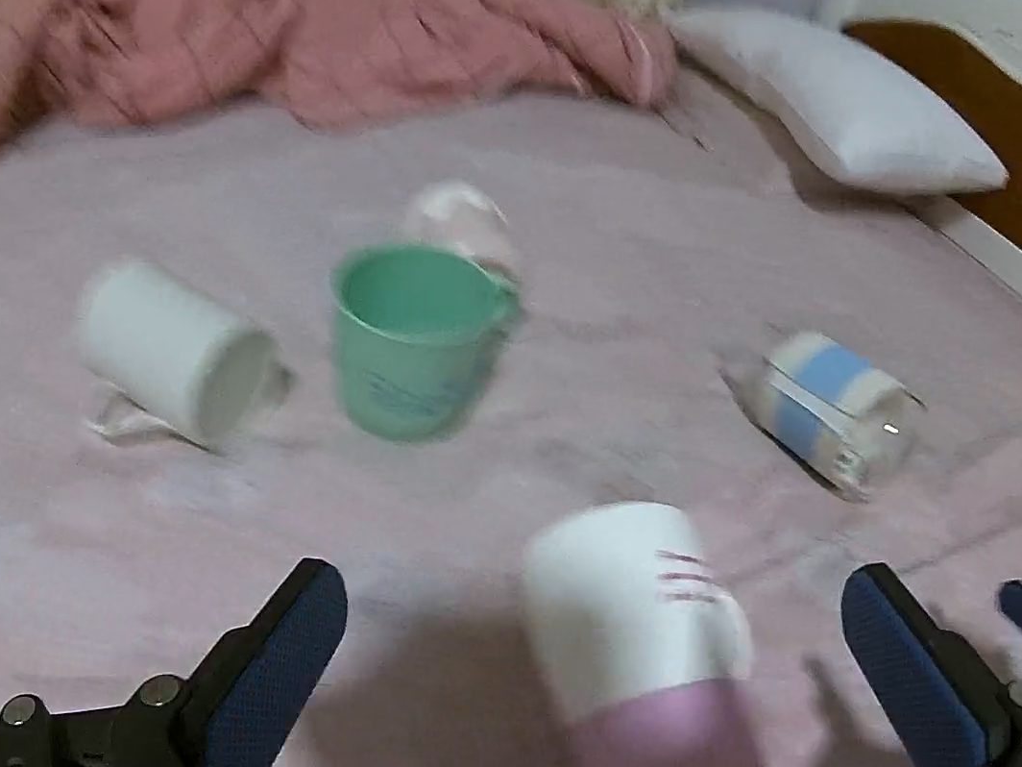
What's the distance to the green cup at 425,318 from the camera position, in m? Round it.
Estimated at 0.36 m.
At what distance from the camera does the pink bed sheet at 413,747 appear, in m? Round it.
The camera is 0.19 m from the pink bed sheet at 413,747.
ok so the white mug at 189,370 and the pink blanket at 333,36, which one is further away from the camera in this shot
Farther: the pink blanket
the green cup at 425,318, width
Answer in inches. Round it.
4 in or so.
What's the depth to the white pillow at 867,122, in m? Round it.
The depth is 0.71 m.
